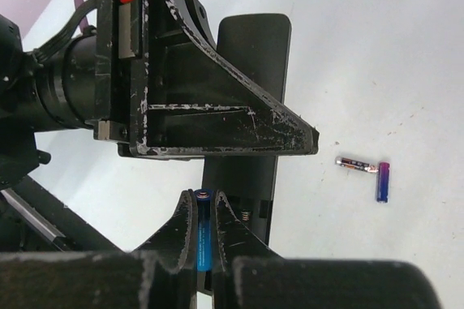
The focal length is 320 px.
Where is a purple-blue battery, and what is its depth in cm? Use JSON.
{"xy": [384, 169], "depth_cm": 33.6}
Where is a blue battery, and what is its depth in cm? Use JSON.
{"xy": [203, 195], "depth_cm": 13.9}
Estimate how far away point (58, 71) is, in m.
0.181
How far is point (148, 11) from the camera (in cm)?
15.7
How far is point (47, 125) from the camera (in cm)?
20.8
